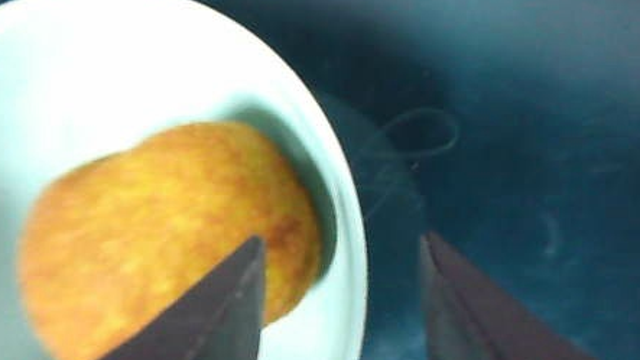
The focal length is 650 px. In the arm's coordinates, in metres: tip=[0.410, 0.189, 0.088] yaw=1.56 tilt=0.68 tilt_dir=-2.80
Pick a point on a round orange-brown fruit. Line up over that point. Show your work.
Round orange-brown fruit: pixel (162, 240)
Where the gripper would land: (344, 257)
Offset right in the picture ≈ -0.040 m
Offset up in the picture ≈ 0.004 m
Picture right, in the arm's axes = (cos(yaw), sin(yaw)) = (cos(1.56), sin(1.56)) = (0.011, 1.000)
Picture up, in the arm's axes = (-sin(yaw), cos(yaw)) = (-1.000, 0.011)
Move = offset right * picture right + offset up * picture up = -0.040 * (0.011, 1.000) + 0.004 * (-1.000, 0.011) = (-0.004, -0.040) m
Goal = tip + move = (0.410, 0.189) + (-0.004, -0.040) = (0.406, 0.149) m
Length of the move = sqrt((-0.004)^2 + (-0.040)^2) = 0.040 m
Already lined up (within 0.02 m)? 0.040 >= 0.02, so no
